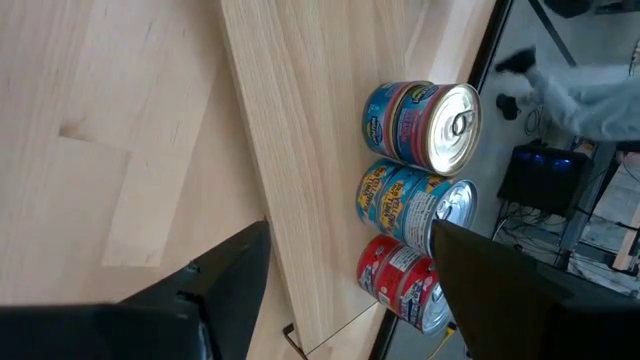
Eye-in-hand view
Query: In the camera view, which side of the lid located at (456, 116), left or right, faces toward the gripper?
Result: Left
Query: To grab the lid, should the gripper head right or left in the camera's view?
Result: Right
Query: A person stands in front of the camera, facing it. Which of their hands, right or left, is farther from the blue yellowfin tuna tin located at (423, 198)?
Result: Right
